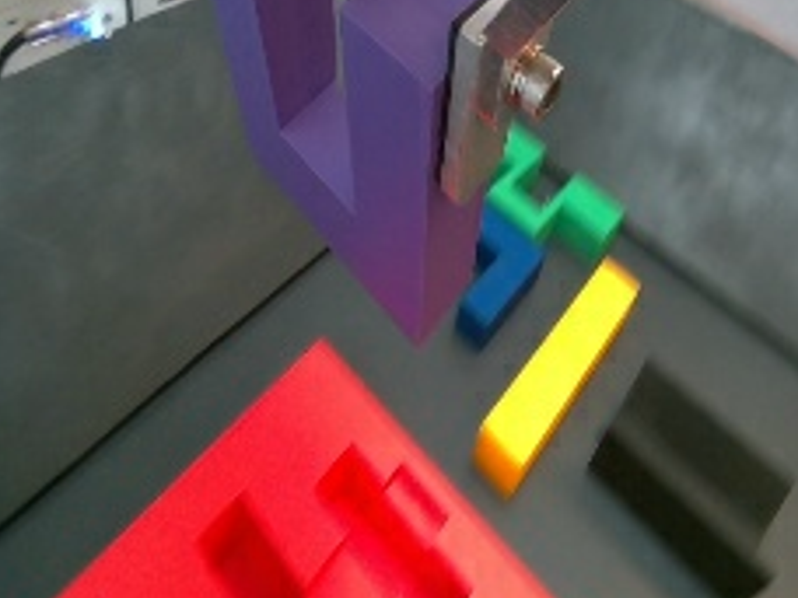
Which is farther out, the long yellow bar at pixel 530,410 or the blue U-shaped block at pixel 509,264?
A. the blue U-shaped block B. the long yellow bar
A. the blue U-shaped block
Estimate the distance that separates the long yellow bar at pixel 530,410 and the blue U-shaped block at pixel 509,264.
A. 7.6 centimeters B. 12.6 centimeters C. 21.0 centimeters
B. 12.6 centimeters
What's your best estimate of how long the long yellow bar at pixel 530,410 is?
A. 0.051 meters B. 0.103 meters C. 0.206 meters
C. 0.206 meters
